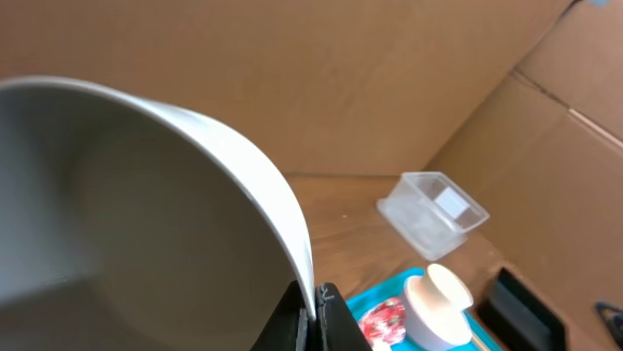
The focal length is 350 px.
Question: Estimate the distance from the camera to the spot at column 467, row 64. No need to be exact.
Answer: Depth: 85 cm.

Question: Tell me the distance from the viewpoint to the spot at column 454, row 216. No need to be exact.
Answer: It's roughly 102 cm from the lens.

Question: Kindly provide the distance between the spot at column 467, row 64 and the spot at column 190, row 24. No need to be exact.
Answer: It's about 70 cm.

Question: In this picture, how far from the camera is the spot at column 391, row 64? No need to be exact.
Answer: It's roughly 65 cm from the lens.

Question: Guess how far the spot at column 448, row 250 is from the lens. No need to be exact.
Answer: The camera is 83 cm from the spot at column 448, row 250.

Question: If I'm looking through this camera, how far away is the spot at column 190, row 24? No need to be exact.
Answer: Around 37 cm.

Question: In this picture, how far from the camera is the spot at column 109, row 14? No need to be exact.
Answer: The spot at column 109, row 14 sits about 32 cm away.

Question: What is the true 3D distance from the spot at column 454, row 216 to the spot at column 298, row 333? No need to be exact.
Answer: Looks like 104 cm.

